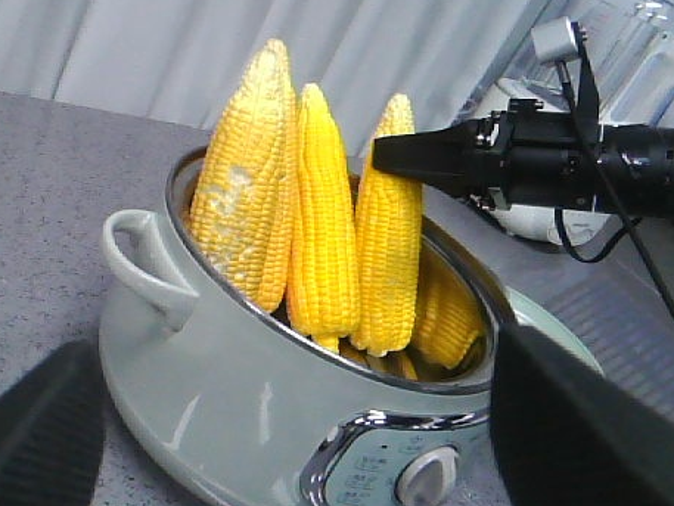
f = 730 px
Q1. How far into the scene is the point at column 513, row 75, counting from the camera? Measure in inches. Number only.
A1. 40.0

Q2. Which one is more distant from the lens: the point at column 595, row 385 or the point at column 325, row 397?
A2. point at column 325, row 397

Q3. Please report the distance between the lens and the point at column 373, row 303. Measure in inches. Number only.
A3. 19.8

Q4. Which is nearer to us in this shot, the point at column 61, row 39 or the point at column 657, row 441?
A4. point at column 657, row 441

